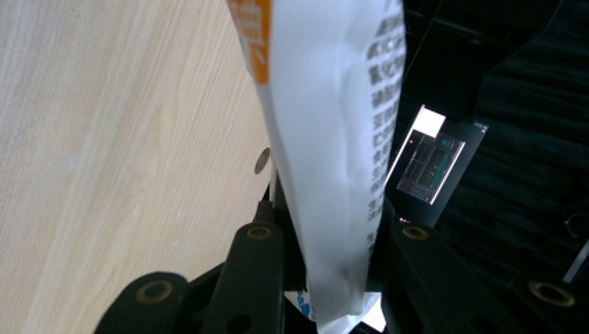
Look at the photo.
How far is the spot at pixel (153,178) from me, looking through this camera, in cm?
26.9 centimetres
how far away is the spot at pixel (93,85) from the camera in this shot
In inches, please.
7.1 inches
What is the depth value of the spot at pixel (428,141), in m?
1.540 metres
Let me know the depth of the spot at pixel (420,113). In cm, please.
153.7 centimetres
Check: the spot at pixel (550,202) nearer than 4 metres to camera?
yep
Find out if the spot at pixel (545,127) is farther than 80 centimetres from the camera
yep
